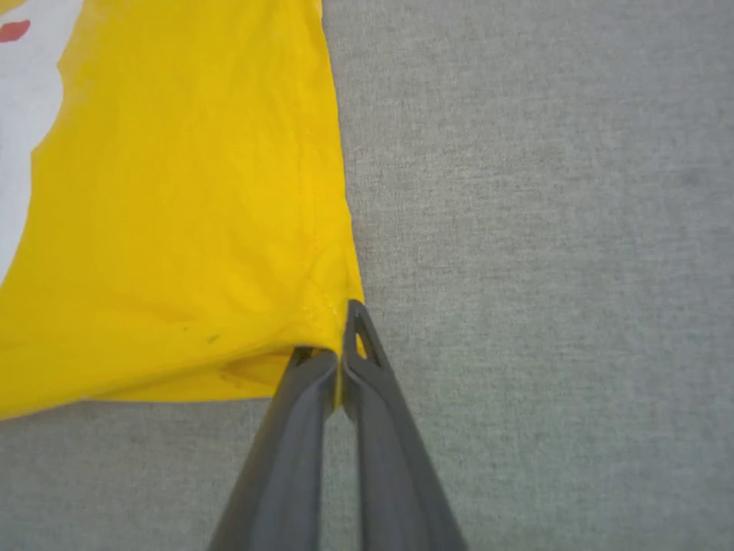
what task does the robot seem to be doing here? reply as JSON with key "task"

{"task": "folding or moving a yellow cloth"}

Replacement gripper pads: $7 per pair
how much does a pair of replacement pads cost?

$7 per pair

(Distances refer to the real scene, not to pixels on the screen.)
Straight-line distance, pixel (174,331) to pixel (189,513)?

Close to 2.3 in.

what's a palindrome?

A palindrome is a word or phrase that reads the same forwards and backwards, like "level".

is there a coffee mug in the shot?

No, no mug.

How far do you reckon the fabric at (142,229) is from pixel (467,175)?

My estimate is 4.8 in.

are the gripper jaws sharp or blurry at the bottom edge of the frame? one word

Blurry

